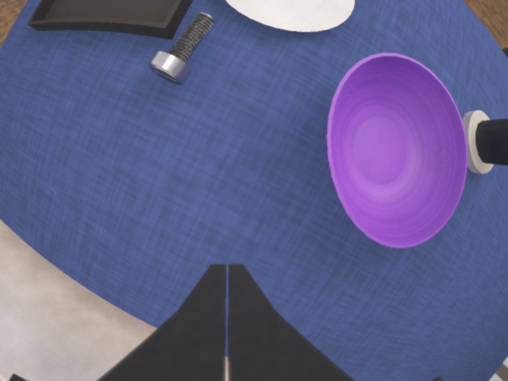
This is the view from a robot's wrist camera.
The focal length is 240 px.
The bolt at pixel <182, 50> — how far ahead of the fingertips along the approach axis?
0.128 meters.
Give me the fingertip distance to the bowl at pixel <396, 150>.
0.227 meters.
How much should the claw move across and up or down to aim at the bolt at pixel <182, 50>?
Left 0.040 meters / up 0.131 meters.
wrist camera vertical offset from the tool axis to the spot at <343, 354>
Down 0.218 meters.
